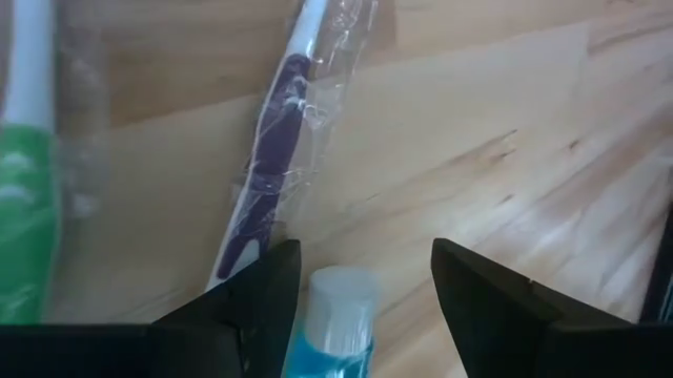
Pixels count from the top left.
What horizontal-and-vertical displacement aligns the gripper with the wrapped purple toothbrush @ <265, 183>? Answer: left by 0.030m, then up by 0.026m
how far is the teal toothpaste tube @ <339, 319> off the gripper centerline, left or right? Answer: left by 0.010m
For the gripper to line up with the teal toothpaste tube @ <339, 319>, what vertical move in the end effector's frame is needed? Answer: down by 0.015m
